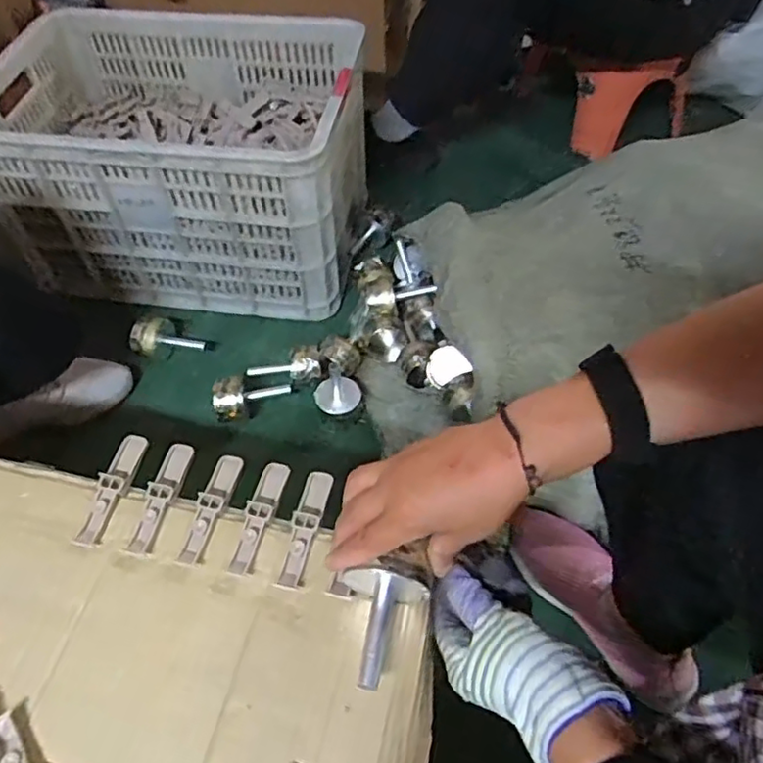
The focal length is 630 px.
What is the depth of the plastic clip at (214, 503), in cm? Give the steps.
Edges: (233, 456), (184, 563)
True size ≈ 9.5 cm
Apparent size = sqrt((233 - 184)^2 + (563 - 456)^2) = 118 px
Depth = focal length * true size / apparent size = 630 * 9.5 / 118 = 50.7 cm
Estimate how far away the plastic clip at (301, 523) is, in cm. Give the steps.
Edges: (322, 472), (284, 587)
True size ≈ 9.5 cm
Apparent size = sqrt((322 - 284)^2 + (587 - 472)^2) = 121 px
Depth = focal length * true size / apparent size = 630 * 9.5 / 121 = 49.5 cm
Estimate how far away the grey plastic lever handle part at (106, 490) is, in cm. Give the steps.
Edges: (138, 435), (83, 545)
True size ≈ 10.1 cm
Apparent size = sqrt((138 - 83)^2 + (545 - 435)^2) = 123 px
Depth = focal length * true size / apparent size = 630 * 10.1 / 123 = 51.7 cm
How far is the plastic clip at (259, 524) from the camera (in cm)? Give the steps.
Edges: (278, 463), (236, 574)
True size ≈ 9.5 cm
Apparent size = sqrt((278 - 236)^2 + (574 - 463)^2) = 119 px
Depth = focal length * true size / apparent size = 630 * 9.5 / 119 = 50.3 cm
